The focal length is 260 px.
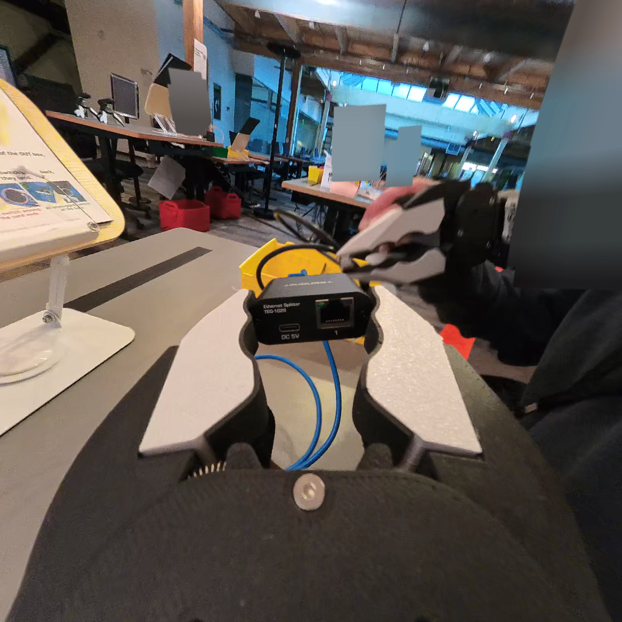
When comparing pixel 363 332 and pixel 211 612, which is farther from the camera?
pixel 363 332

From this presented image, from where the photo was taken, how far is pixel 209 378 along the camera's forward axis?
0.077m

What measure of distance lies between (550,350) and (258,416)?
0.382m

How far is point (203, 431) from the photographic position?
0.207 feet

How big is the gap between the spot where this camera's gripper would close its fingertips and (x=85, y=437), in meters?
0.326

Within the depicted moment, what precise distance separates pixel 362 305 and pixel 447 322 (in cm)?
36.1

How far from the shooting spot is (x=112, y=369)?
369 mm

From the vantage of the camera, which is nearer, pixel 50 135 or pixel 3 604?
pixel 3 604

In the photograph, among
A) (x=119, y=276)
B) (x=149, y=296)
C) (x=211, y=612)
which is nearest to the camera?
(x=211, y=612)

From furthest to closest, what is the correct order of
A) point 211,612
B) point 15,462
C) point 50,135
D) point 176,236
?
point 176,236
point 50,135
point 15,462
point 211,612

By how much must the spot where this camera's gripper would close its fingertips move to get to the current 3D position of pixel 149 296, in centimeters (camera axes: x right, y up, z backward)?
(-32.7, 1.9, -38.6)

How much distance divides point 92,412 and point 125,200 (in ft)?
13.033

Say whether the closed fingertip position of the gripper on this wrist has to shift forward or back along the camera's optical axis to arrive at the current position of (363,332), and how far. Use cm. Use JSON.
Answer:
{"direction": "back", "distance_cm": 2.6}

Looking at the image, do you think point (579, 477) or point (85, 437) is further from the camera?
point (85, 437)

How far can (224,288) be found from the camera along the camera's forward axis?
24.17 inches

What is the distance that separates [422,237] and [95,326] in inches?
19.68

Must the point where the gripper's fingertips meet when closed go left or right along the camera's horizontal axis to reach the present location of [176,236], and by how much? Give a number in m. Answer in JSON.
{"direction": "left", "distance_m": 0.428}

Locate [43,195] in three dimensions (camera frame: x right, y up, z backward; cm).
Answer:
(-32.4, 14.0, -31.6)

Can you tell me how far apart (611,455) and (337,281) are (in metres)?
0.263

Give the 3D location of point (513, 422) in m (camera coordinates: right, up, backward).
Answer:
(0.050, -0.028, -0.065)

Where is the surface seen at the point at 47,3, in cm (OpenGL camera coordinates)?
(-491.5, 573.6, -486.1)

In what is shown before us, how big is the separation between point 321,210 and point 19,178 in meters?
3.419

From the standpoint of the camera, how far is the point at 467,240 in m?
0.240

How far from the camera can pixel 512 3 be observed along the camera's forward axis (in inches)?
109.33

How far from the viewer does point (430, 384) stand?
75mm

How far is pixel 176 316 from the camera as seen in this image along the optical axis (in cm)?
49.2

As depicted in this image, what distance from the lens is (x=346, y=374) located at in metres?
0.448
